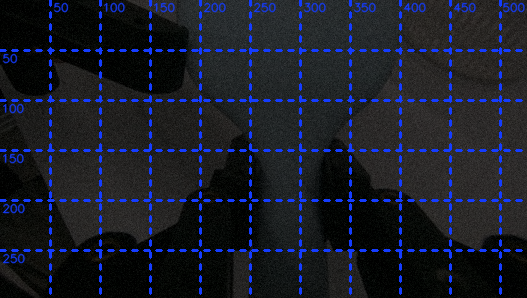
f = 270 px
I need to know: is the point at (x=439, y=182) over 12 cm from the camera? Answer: Yep.
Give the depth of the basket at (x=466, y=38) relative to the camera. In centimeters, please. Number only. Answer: 20.2
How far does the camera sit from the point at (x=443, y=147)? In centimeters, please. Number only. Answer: 19.7
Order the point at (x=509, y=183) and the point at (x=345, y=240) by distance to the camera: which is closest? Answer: point at (x=345, y=240)
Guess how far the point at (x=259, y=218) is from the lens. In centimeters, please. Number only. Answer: 9.1
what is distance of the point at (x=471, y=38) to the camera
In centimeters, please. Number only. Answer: 20.0
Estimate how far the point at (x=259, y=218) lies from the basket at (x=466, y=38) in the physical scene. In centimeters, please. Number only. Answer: 22.0
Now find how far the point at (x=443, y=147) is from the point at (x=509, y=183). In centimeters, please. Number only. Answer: 4.5
